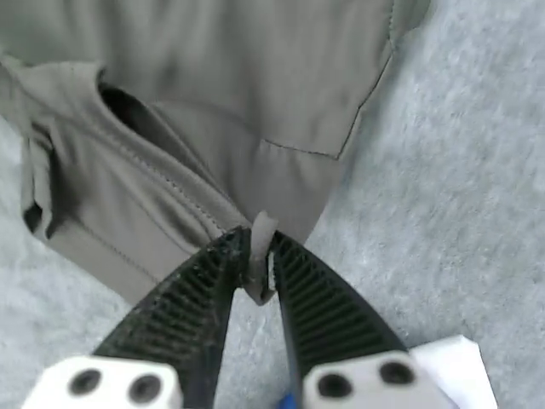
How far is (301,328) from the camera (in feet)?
0.301

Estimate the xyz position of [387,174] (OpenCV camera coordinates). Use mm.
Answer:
(65, -13, 209)

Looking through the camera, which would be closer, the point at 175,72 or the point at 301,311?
the point at 301,311

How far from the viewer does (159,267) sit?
0.199m

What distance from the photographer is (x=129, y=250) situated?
7.77 inches

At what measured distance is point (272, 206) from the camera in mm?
202

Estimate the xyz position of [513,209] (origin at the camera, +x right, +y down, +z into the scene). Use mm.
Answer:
(141, 6, 223)

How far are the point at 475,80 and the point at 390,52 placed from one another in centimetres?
5.0

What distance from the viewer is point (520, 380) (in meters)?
0.250

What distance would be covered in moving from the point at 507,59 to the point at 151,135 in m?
0.190

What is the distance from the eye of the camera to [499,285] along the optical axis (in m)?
0.233

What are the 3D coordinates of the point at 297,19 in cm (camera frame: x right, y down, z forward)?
(1.4, -8.8, 18.9)

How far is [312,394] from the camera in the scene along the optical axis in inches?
2.83

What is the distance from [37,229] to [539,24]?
280 mm

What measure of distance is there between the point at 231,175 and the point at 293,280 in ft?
0.326

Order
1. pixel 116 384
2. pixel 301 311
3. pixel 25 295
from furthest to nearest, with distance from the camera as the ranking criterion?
1. pixel 25 295
2. pixel 301 311
3. pixel 116 384

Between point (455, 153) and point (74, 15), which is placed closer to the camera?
point (74, 15)

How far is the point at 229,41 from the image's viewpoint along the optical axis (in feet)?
0.614

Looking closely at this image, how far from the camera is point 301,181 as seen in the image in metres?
0.203

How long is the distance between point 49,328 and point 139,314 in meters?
0.145

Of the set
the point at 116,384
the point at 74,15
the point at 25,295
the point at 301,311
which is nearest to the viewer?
the point at 116,384

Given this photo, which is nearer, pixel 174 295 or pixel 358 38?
pixel 174 295

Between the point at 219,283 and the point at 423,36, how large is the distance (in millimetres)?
168
